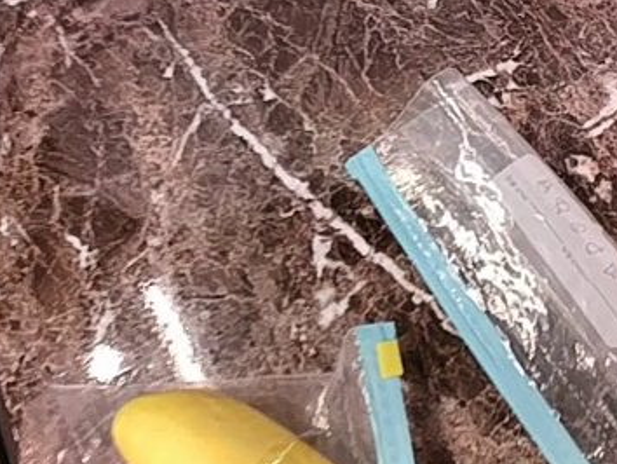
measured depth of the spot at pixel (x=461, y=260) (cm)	26
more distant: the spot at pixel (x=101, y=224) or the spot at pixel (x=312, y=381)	spot at pixel (x=101, y=224)
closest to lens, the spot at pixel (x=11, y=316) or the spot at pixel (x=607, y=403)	spot at pixel (x=607, y=403)
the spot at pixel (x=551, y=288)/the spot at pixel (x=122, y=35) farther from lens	spot at pixel (x=122, y=35)
